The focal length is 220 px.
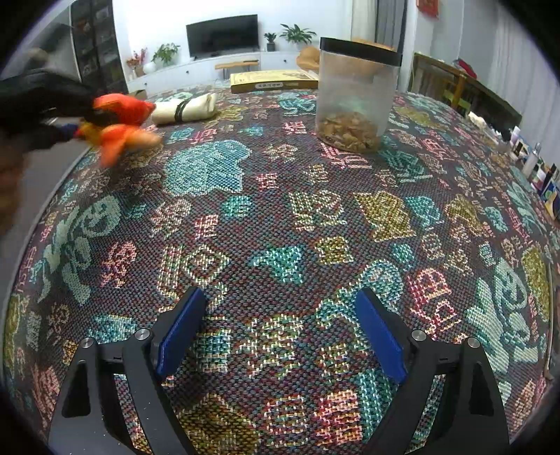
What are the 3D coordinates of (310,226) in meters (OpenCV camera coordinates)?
(0.023, -0.003, 0.147)

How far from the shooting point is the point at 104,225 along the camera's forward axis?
15.1 centimetres

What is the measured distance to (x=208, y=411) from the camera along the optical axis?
76mm

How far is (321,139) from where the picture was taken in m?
0.220

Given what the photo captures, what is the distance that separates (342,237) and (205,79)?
2.782 m

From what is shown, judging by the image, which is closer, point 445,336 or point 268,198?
point 445,336

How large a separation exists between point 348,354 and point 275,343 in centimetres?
3.8

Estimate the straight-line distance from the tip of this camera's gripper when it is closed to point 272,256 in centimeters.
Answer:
2.2

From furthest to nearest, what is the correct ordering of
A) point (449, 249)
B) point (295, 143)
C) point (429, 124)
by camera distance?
point (429, 124), point (295, 143), point (449, 249)

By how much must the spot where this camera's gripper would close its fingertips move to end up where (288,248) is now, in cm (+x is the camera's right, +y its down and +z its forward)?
(0.6, -2.6, 0.7)

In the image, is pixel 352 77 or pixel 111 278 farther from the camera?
pixel 352 77

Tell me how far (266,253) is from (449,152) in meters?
0.311

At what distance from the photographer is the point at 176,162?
20.0 cm

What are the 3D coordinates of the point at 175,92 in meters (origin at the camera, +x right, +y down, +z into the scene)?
(-0.249, -0.340, 0.404)

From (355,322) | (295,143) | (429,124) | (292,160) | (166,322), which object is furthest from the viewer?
(429,124)

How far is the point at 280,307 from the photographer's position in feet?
0.370

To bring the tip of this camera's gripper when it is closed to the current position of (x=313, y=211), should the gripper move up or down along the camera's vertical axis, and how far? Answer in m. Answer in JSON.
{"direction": "up", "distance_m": 0.051}

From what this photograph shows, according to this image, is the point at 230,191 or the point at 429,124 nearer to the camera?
the point at 230,191

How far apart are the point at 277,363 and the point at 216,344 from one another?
0.033 metres

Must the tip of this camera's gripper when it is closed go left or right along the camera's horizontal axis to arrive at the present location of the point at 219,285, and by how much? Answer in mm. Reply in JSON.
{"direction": "left", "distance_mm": 35}

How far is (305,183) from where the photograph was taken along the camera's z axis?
17.6cm

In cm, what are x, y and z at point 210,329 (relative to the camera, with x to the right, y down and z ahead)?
(-3.6, 5.3, 10.4)

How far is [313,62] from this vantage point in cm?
150.1

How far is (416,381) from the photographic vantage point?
4.5cm

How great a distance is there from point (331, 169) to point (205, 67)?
272.3 cm

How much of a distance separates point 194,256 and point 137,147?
0.385 ft

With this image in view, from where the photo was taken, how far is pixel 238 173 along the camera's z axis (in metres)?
0.185
